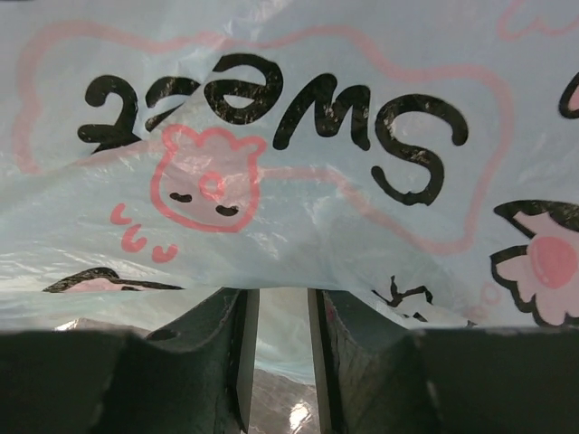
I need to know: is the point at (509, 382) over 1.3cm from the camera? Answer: Yes
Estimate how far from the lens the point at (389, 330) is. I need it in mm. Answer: 76mm
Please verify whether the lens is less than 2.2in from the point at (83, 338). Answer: Yes
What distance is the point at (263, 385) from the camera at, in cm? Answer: 29.6cm
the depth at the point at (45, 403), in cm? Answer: 3.0cm
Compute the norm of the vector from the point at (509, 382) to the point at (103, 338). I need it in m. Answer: 0.038m
